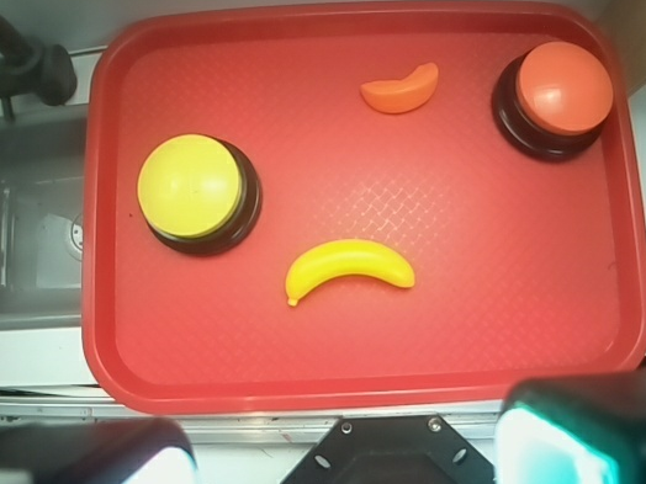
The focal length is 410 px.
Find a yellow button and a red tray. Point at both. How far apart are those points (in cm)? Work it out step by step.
Yellow button: pixel (192, 186), depth: about 27.5 cm
Red tray: pixel (523, 330), depth: about 29.8 cm
Offset across the image: about 25.5 cm
Depth offset = 29.8 - 27.5 = 2.3 cm
Distance = sqrt(offset across the image^2 + depth offset^2) = sqrt(25.5^2 + 2.3^2) = 25.6 cm
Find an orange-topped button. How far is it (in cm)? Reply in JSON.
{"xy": [564, 92], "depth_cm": 28.1}
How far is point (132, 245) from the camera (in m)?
0.302
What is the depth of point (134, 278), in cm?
30.0
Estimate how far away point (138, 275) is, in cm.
30.0
